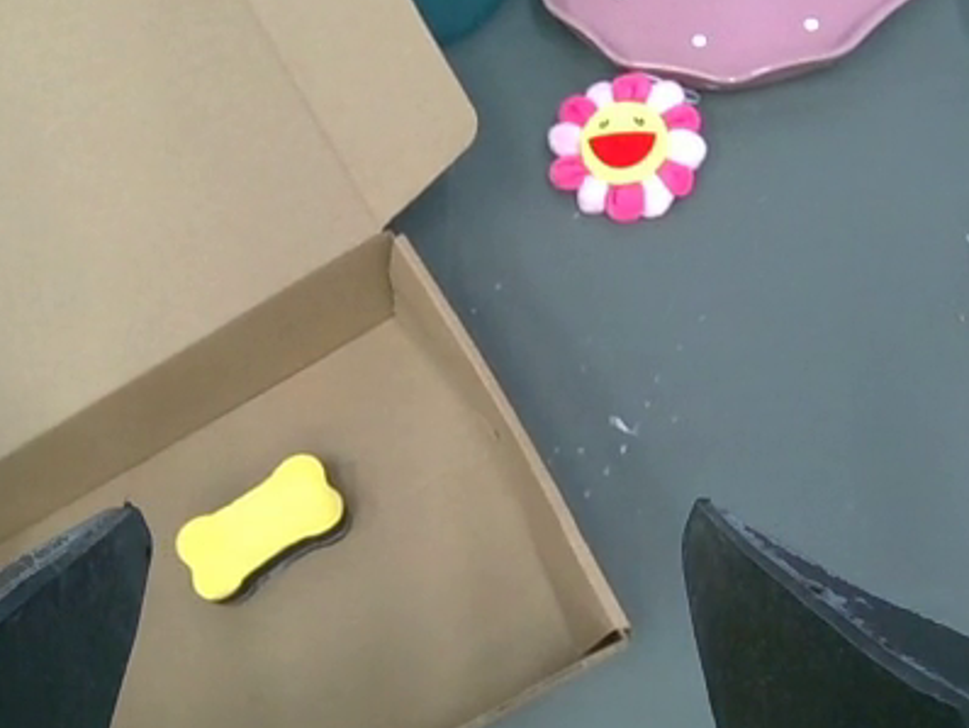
Q1. How broad is the flower near (624,140)?
A: 6.9 centimetres
B: 12.1 centimetres
C: 2.3 centimetres
D: 4.0 centimetres
A1. A

Q2. What is the direct line distance between the flower near (624,140) and the box near (40,157)?
A: 7.6 centimetres
B: 25.2 centimetres
C: 13.9 centimetres
A2. B

